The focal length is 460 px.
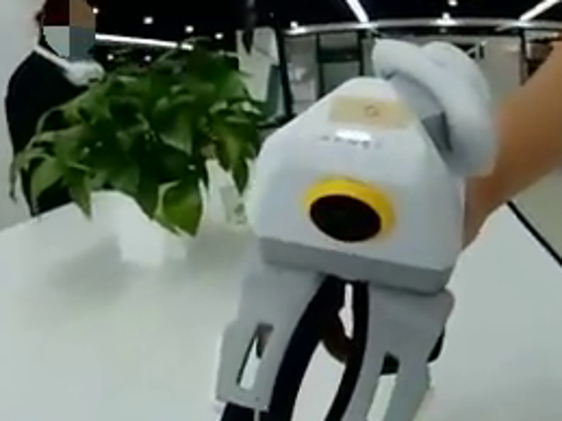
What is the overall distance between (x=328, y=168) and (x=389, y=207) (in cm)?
2.2

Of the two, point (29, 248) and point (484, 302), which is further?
point (29, 248)

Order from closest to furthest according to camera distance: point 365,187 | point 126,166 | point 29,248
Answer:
point 365,187
point 126,166
point 29,248

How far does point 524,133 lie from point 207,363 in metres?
0.336

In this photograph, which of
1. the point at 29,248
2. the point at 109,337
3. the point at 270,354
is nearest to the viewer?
the point at 270,354

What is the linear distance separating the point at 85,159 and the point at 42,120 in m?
0.141

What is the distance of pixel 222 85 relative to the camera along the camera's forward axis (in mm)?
664

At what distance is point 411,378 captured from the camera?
149mm

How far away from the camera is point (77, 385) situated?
375mm

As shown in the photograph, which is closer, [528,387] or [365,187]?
[365,187]

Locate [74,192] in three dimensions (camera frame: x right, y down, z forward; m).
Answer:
(-0.300, -0.029, 0.622)

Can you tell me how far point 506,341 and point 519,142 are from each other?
260 mm

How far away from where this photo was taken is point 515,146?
0.727 ft

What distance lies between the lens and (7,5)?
8.778ft

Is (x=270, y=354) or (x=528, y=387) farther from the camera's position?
(x=528, y=387)

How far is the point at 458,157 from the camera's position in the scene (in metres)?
0.146

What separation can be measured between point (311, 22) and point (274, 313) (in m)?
5.898

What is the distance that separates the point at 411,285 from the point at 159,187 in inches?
19.51

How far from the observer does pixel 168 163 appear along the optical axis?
602mm

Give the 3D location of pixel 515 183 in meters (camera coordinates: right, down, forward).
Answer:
(0.128, -0.016, 0.226)

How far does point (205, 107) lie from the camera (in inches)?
24.51

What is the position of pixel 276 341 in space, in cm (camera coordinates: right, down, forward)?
(-0.1, 4.9, 16.5)

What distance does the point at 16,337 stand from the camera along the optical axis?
467 millimetres
